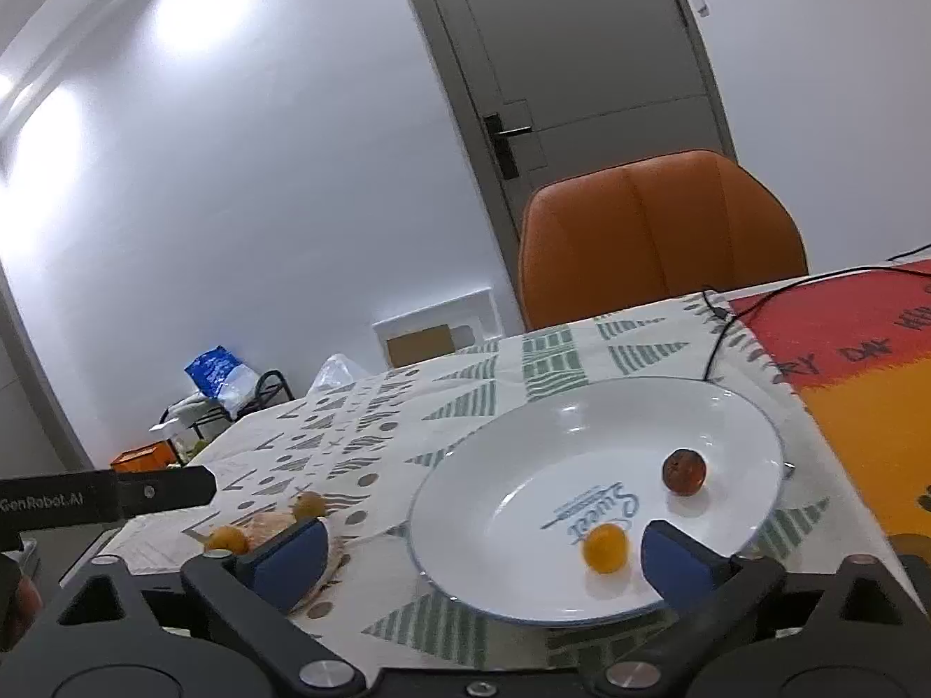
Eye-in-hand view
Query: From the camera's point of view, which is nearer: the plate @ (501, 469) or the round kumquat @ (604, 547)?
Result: the round kumquat
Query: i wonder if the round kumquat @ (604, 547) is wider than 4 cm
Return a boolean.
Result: false
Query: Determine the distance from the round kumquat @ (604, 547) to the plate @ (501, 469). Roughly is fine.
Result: about 4 in
